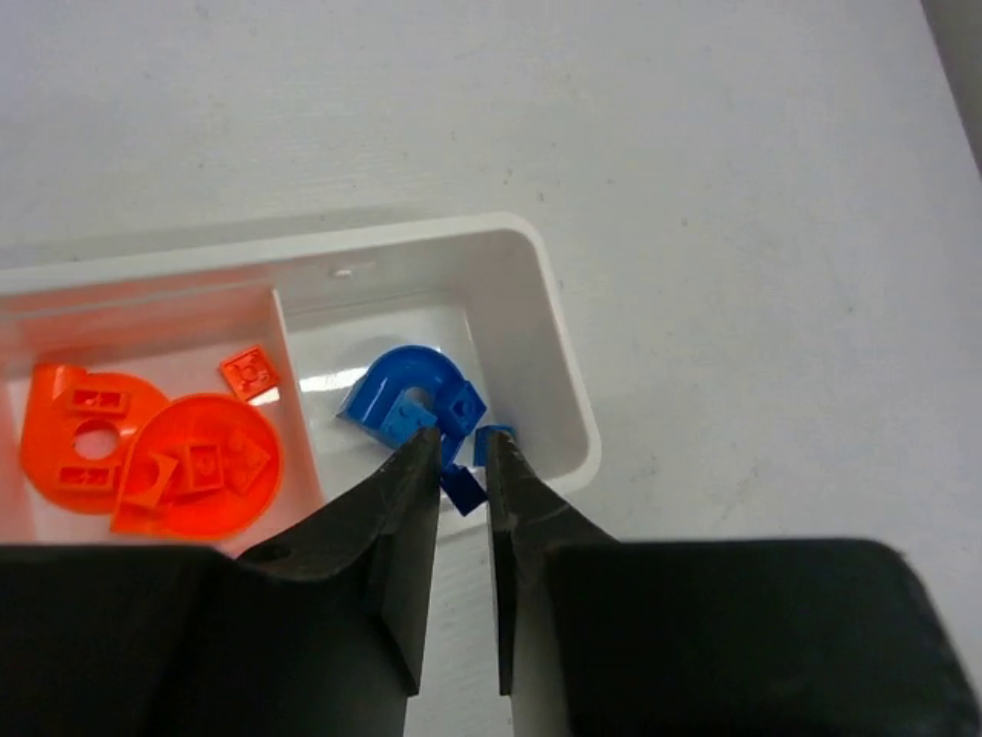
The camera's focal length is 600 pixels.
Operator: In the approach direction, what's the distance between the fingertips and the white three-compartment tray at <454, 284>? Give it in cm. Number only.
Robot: 10.2
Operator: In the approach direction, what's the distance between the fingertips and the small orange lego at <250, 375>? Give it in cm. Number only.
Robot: 5.7
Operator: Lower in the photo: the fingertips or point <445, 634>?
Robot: point <445, 634>
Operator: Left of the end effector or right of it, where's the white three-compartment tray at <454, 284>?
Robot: left
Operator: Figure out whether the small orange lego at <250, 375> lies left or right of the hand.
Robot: left
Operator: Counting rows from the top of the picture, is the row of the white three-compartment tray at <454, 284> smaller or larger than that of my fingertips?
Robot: smaller
